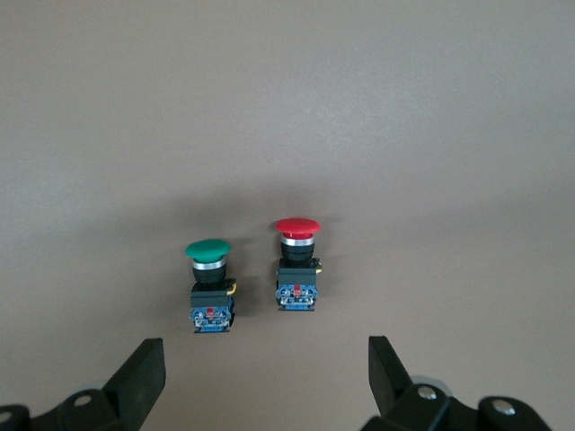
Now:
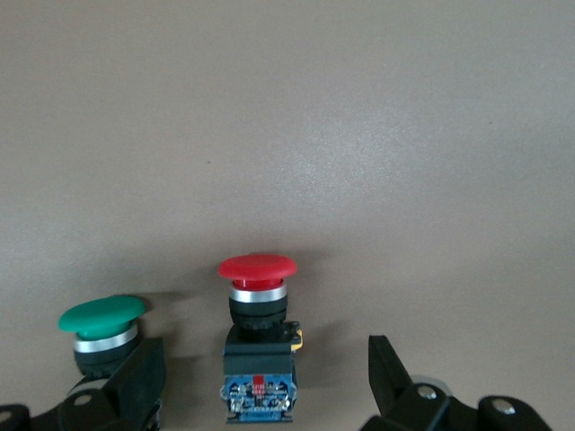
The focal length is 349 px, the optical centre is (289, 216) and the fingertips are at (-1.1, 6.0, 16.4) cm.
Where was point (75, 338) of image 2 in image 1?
[193, 261]
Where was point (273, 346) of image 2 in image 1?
[305, 270]
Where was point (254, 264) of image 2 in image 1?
[296, 224]
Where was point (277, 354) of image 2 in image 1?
[307, 274]
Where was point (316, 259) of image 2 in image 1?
[332, 221]
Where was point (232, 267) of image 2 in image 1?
[283, 225]
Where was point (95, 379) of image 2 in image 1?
[204, 284]
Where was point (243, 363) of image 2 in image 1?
[288, 278]
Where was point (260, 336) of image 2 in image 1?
[298, 264]
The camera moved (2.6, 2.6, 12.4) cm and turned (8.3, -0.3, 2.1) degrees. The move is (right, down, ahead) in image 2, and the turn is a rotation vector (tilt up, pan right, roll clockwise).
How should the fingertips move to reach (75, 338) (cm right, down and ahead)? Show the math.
Same point in image 1: (193, 261)
Lens distortion: small
Corrected for the turn = (193, 261) rotated by (-8.3, 0.3, -2.1) degrees = (195, 317)
Disparity in x = 195 - 75 = 120 px
Pixels from centre = 195 - 289 = -94 px
Depth = (focal length * move right - pixels from centre * move ahead) / disparity = (349 * 2.6 - (-94) * 12.4) / 120 = (907.4 - (-1165.6)) / 120 = 2073 / 120 = 17.3 cm
Right of the camera = (x - centre x) * depth / focal length = (75 - 289) * 17.3 / 349 = -10.6 cm
Down from the camera = (y - centre y) * depth / focal length = (338 - 216) * 17.3 / 349 = 6.0 cm
Offset = (right, down, depth) - fingertips = (-10.6, 6.0, 17.3) - (-1.1, 6.0, 16.4) = (-9.5, 0.0, 0.9) cm
Between the fingers? no
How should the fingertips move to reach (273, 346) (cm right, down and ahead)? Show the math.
Same point in image 1: (305, 270)
Lens distortion: small
Corrected for the turn = (305, 270) rotated by (-8.3, 0.3, -2.1) degrees = (310, 323)
Disparity in x = 310 - 273 = 37 px
Pixels from centre = 310 - 289 = 21 px
Depth = (focal length * move right - pixels from centre * move ahead) / disparity = (349 * 2.6 - 21 * 12.4) / 37 = (907.4 - 260.4) / 37 = 647 / 37 = 17.5 cm
Right of the camera = (x - centre x) * depth / focal length = (273 - 289) * 17.5 / 349 = -0.8 cm
Down from the camera = (y - centre y) * depth / focal length = (346 - 216) * 17.5 / 349 = 6.5 cm
Offset = (right, down, depth) - fingertips = (-0.8, 6.5, 17.5) - (-1.1, 6.0, 16.4) = (0.3, 0.5, 1.1) cm
Between the fingers? maybe
